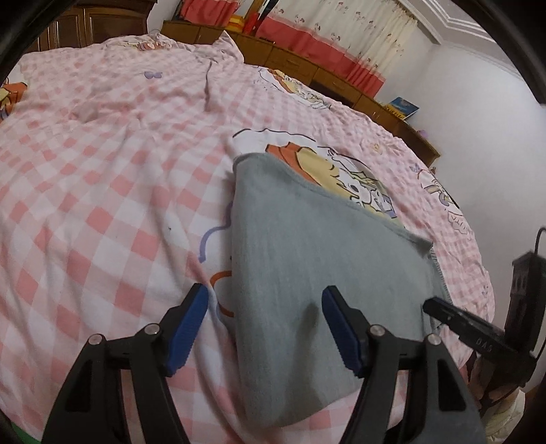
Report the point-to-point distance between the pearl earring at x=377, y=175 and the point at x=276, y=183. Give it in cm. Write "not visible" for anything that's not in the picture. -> not visible
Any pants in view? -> Yes
